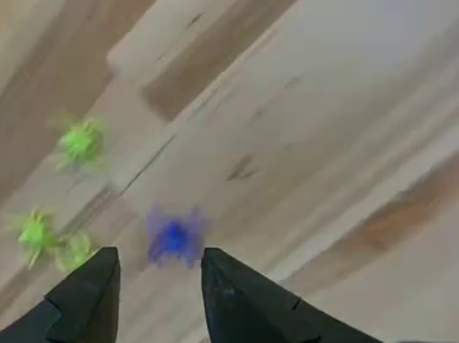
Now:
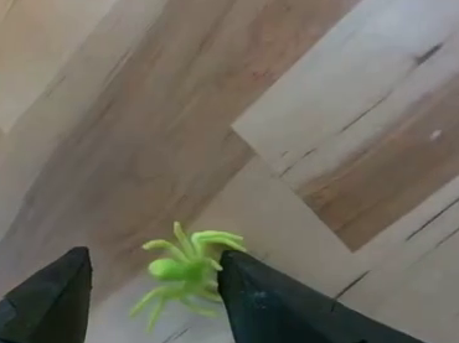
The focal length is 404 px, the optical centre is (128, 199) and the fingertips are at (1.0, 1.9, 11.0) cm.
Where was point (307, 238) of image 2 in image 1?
[142, 120]
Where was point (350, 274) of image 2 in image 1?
[164, 139]
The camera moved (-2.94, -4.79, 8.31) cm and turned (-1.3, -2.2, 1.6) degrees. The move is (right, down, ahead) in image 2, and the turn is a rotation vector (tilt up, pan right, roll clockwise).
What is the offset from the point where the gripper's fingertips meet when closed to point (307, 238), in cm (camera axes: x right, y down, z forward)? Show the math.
Match in image 1: (142, 120)
Lens distortion: small
Without the rotation = (142, 120) rotated by (1.3, 2.2, -1.6) degrees = (155, 110)
Parallax in x = 155 - 307 = -152 px
Pixels from centre = 155 - 128 = 27 px
Depth = (focal length * move right - pixels from centre * move ahead) / parallax = (404 * (-2.94) - 27 * 8.31) / (-152) = (-1187.76 - 224.37) / (-152) = -1412.13 / (-152) = 9.3 cm
Right of the camera = (x - centre x) * depth / focal length = (307 - 128) * 9.3 / 404 = 4.1 cm
Down from the camera = (y - centre y) * depth / focal length = (238 - 199) * 9.3 / 404 = 0.9 cm
From the fingertips = (right, down, depth) - fingertips = (4.1, 0.9, 9.3) - (1.0, 1.9, 11.0) = (3.1, -1.0, -1.7) cm
Between the fingers? maybe
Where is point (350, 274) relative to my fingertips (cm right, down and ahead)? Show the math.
Match in image 1: (164, 139)
Lens distortion: small
Without the rotation = (164, 139) rotated by (1.3, 2.2, -1.6) degrees = (178, 128)
Parallax in x = 178 - 350 = -172 px
Pixels from centre = 178 - 128 = 50 px
Depth = (focal length * move right - pixels from centre * move ahead) / parallax = (404 * (-2.94) - 50 * 8.31) / (-172) = (-1187.76 - 415.5) / (-172) = -1603.26 / (-172) = 9.3 cm
Right of the camera = (x - centre x) * depth / focal length = (350 - 128) * 9.3 / 404 = 5.1 cm
Down from the camera = (y - centre y) * depth / focal length = (274 - 199) * 9.3 / 404 = 1.7 cm
From the fingertips = (right, down, depth) - fingertips = (5.1, 1.7, 9.3) - (1.0, 1.9, 11.0) = (4.1, -0.2, -1.7) cm
Between the fingers? maybe
